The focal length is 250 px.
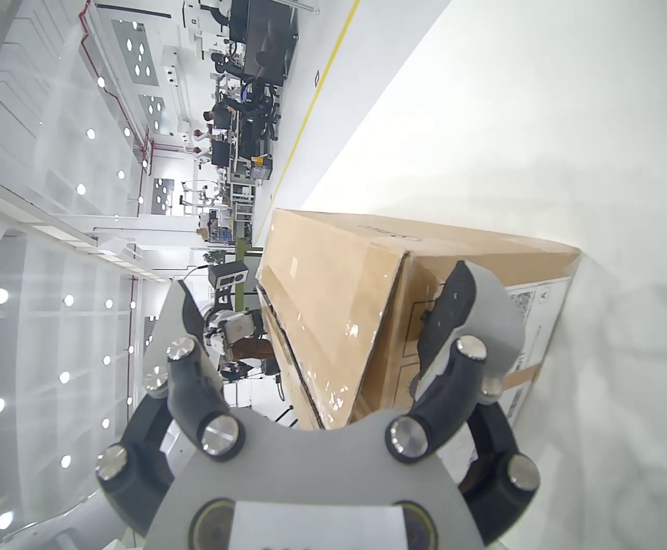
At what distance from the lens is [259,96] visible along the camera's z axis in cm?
366.7

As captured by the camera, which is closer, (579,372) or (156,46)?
(579,372)

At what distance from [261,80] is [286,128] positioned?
830 millimetres

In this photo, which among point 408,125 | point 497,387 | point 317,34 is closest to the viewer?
point 497,387

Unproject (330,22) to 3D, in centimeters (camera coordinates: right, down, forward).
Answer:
(8.7, -215.5, 209.1)

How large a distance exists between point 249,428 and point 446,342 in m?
0.064

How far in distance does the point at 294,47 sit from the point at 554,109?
3995mm

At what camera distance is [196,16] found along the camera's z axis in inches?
124.22

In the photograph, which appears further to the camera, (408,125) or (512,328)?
(408,125)

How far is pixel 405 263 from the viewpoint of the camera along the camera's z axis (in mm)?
107

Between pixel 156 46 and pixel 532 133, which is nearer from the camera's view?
pixel 532 133

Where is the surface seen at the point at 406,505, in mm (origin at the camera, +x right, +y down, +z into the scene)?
(18, 51, 49)

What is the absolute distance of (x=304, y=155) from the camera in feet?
8.973

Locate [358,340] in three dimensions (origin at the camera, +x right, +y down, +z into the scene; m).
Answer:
(0.019, 0.039, 0.128)

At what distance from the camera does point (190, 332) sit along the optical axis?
91 millimetres

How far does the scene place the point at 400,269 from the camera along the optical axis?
0.109 meters

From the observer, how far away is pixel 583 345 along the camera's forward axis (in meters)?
0.165

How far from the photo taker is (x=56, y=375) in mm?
3738

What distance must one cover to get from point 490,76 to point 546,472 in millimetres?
359

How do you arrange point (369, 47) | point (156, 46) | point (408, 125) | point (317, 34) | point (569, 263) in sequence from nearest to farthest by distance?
point (569, 263) → point (408, 125) → point (369, 47) → point (317, 34) → point (156, 46)

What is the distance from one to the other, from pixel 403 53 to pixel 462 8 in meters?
1.333

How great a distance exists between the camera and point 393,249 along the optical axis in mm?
116

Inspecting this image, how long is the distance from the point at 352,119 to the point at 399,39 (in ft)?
1.858
